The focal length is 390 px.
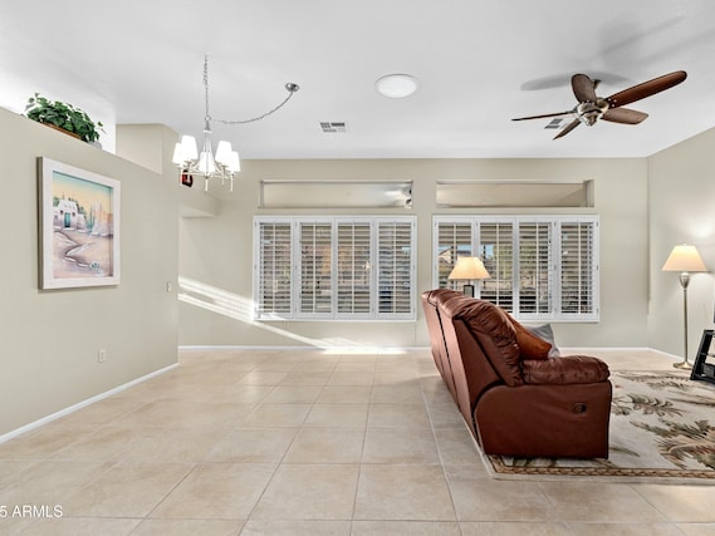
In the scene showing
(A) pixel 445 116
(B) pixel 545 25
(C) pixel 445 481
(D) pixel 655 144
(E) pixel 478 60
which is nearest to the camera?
(C) pixel 445 481

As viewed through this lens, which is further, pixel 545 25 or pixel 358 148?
pixel 358 148

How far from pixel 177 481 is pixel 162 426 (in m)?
0.93

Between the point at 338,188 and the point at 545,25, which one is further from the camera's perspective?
the point at 338,188

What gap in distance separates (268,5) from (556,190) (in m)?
4.90

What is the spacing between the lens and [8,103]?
13.4ft

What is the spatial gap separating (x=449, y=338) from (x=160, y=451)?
6.76ft

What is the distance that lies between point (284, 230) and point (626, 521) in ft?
16.6

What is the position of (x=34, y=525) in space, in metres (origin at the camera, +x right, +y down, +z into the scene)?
(-1.49, 1.19, 1.88)

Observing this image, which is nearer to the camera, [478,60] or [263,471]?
[263,471]

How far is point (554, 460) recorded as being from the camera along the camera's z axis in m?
2.34

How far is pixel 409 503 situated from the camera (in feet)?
6.47

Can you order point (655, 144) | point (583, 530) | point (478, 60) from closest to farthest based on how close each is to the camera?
point (583, 530)
point (478, 60)
point (655, 144)

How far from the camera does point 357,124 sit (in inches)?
181

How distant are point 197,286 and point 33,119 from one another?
3.13m

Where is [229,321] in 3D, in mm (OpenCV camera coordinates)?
(-1911, 810, 5974)

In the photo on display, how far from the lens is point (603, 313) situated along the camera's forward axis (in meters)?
5.64

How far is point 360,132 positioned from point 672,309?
4775mm

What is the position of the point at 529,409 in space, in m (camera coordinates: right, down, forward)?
(1.02, 0.84, 2.28)

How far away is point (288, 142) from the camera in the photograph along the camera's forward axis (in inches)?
205

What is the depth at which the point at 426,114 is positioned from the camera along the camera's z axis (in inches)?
167

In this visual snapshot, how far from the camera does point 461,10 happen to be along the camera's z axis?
2554mm

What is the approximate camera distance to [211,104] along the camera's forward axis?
4.08 metres
